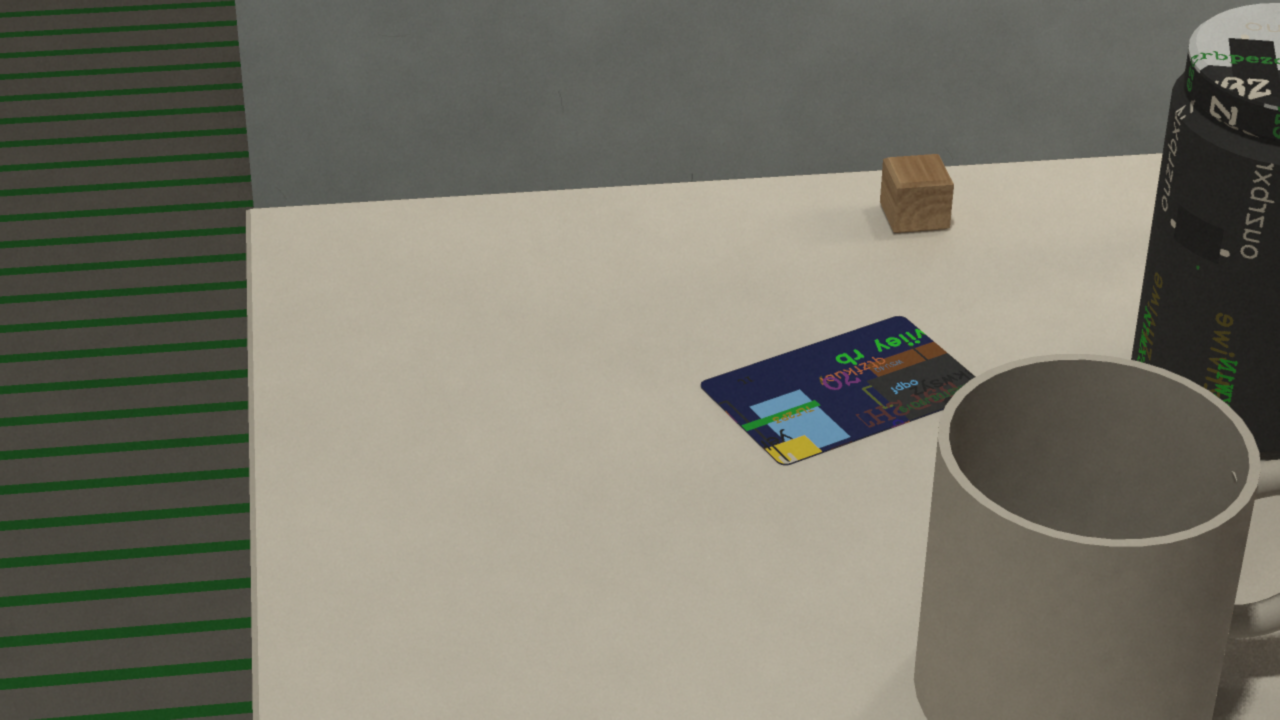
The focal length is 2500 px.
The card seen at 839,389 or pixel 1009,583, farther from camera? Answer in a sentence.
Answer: Of the card seen at 839,389 and pixel 1009,583, the more remote from the camera is the card seen at 839,389.
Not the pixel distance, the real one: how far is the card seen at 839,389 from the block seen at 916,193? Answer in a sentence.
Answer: The direct distance between the card seen at 839,389 and the block seen at 916,193 works out to 10.9 centimeters.
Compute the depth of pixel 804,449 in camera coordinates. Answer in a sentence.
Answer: The distance between the lens and pixel 804,449 is 82.9 centimeters.
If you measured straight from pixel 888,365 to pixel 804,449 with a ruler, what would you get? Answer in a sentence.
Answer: From pixel 888,365 to pixel 804,449 it is 5.8 centimeters.
